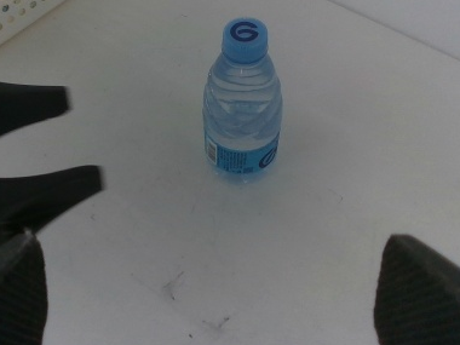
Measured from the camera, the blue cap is 40.1 centimetres away.
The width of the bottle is 6.3 centimetres.
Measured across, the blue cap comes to 3.1 centimetres.
